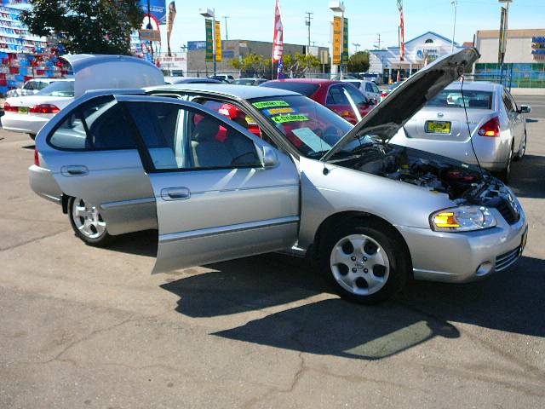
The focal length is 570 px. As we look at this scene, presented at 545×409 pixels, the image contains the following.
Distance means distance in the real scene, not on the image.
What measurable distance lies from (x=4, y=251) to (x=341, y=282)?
139 inches

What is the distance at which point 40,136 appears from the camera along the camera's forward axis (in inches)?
220

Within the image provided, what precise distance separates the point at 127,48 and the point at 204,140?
903 inches

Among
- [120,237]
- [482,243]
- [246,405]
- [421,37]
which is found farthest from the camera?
[421,37]

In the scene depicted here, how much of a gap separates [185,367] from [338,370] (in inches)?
37.1

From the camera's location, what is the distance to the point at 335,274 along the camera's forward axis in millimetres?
4414

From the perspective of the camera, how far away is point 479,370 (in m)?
3.48

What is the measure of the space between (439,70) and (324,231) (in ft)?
5.29

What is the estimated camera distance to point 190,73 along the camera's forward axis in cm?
5959

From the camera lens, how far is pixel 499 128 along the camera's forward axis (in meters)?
8.17

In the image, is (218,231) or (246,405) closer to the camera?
(246,405)

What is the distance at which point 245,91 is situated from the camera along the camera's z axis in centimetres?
519

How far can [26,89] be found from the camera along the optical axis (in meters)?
20.1

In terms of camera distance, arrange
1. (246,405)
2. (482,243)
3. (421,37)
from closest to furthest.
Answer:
(246,405), (482,243), (421,37)

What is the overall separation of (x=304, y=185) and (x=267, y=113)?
796 millimetres

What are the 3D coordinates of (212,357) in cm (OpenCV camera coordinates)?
(-38, 97, 363)

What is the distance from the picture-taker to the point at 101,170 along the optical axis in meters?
5.14

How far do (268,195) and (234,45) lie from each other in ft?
254

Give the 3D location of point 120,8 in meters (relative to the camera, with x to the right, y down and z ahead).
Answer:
(-6.60, -8.52, 24.69)

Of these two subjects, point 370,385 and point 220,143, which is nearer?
point 370,385

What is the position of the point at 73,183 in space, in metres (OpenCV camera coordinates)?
(-1.77, -0.19, 5.05)

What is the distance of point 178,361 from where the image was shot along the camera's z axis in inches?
141

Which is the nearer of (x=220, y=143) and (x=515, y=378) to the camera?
(x=515, y=378)
